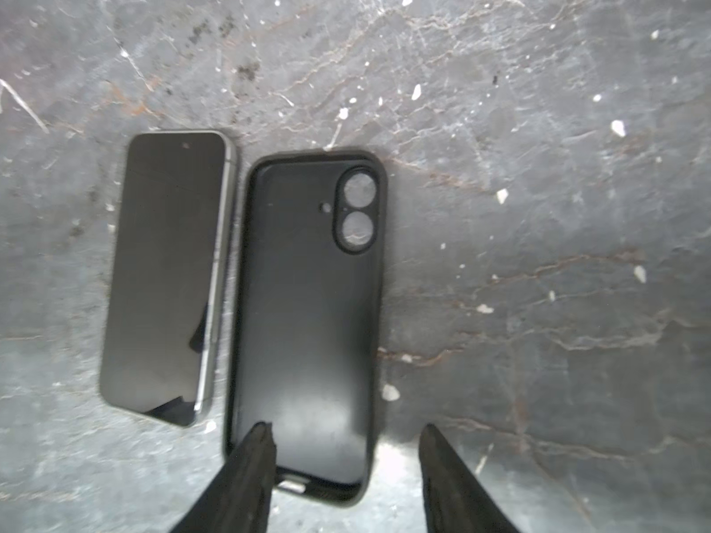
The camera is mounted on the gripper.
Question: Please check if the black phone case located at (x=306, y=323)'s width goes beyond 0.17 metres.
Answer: no

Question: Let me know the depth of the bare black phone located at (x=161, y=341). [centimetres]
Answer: 16.5 centimetres

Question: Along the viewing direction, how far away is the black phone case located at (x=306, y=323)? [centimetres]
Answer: 14.7 centimetres

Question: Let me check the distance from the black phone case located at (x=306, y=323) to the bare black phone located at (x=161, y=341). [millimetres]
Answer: 86 millimetres

